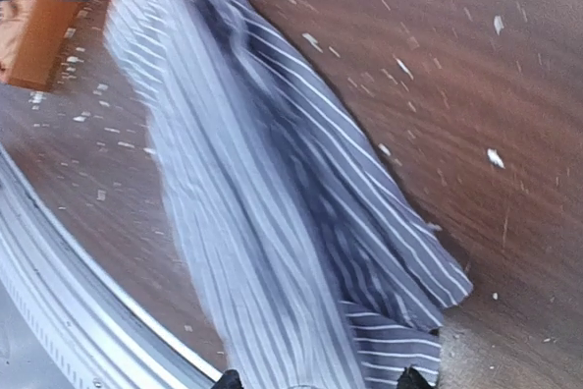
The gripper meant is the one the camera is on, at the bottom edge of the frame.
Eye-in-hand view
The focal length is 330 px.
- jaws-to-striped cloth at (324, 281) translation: Right: 0.1 inches, then up: 0.1 inches, then forward: 2.2 inches
